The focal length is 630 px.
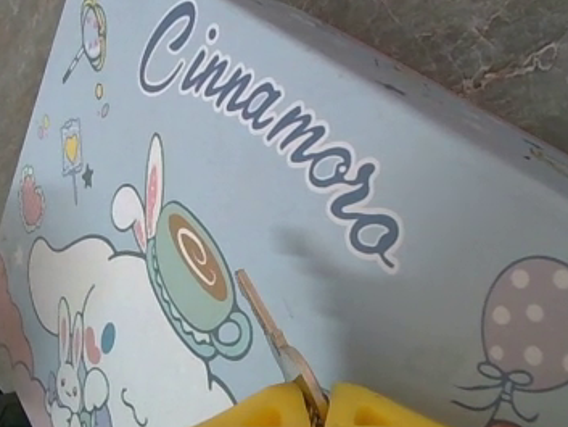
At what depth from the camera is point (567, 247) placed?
3.26 inches

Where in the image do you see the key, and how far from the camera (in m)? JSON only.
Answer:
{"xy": [277, 340], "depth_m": 0.110}

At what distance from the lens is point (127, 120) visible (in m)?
0.148

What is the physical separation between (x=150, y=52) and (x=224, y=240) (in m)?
0.049

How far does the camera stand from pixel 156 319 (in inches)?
5.45

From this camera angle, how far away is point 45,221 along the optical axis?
177 millimetres

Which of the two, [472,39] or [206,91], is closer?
[206,91]

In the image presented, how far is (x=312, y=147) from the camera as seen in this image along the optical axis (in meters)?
0.108

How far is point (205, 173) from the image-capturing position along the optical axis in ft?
0.417

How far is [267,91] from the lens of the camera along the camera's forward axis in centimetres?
11.6

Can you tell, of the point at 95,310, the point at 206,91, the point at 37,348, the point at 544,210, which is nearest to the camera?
the point at 544,210

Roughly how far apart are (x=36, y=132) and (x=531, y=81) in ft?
0.449

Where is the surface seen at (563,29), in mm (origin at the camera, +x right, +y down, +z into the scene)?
(69, -45, 149)

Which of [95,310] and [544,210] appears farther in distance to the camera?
[95,310]

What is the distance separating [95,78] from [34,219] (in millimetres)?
49

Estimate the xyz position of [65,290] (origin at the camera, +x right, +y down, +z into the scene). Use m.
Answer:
(-0.056, 0.020, 0.167)

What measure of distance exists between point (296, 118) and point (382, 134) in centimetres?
1.8

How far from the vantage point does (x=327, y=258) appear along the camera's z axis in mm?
105
